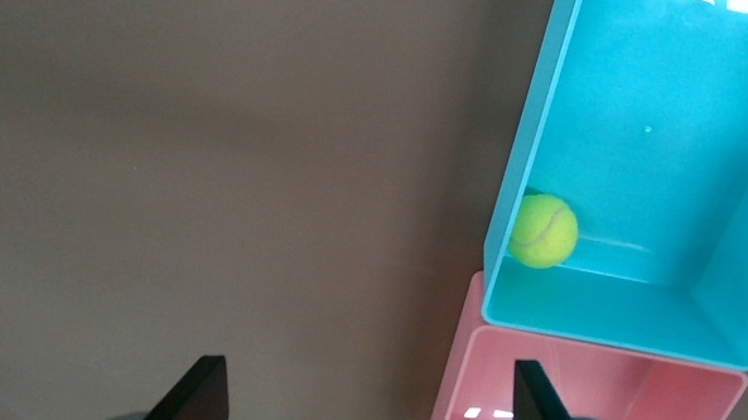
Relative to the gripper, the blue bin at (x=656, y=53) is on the right.
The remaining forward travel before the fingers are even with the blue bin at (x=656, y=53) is 261 mm.
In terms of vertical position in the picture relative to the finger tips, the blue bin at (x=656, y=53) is further up.
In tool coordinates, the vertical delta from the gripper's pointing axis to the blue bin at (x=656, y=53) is 147 mm up.
